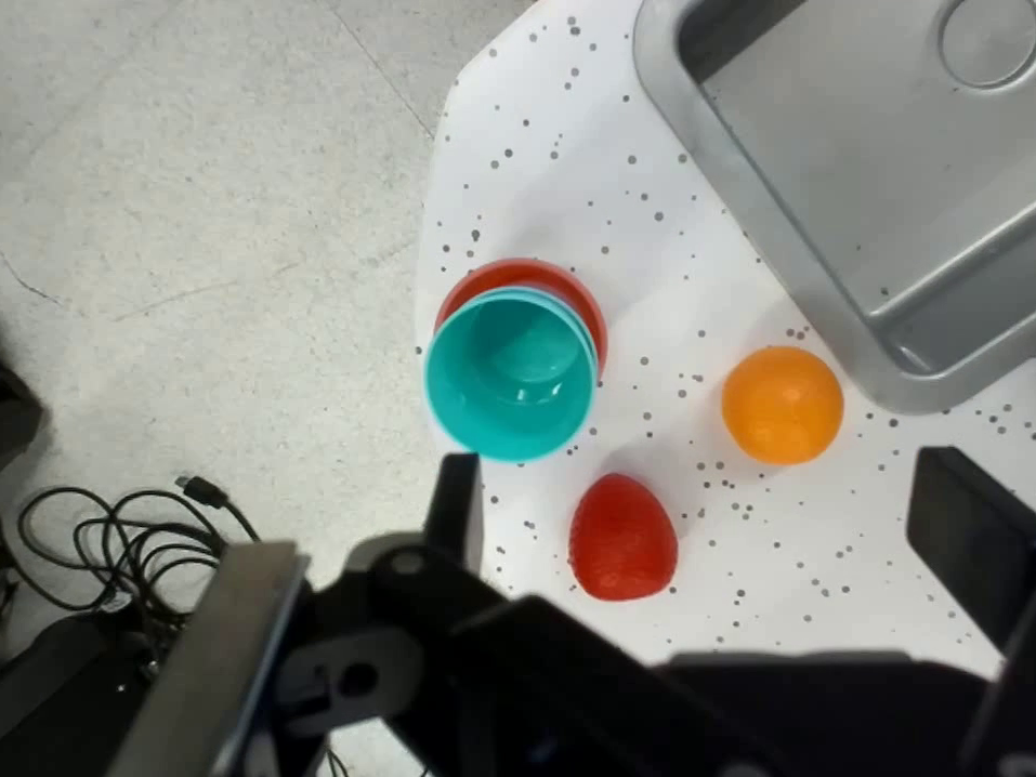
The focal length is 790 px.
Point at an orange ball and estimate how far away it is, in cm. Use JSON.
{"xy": [779, 398], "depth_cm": 26.8}
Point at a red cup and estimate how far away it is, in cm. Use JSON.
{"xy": [525, 268], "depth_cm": 27.1}
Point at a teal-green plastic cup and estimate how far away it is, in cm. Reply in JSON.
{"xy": [510, 353], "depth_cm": 28.9}
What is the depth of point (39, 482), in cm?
98.1
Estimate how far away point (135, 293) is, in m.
0.904
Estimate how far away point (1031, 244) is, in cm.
31.5
